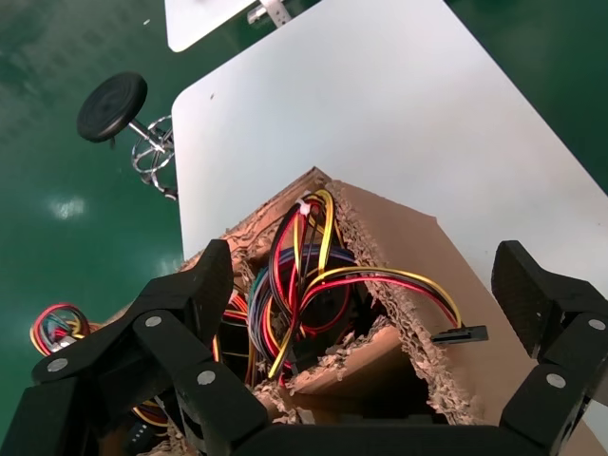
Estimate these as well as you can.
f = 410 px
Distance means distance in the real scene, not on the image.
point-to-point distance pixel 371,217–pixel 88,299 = 2.03 meters.
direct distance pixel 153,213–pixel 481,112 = 1.80 meters.
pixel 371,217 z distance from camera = 0.27 meters.
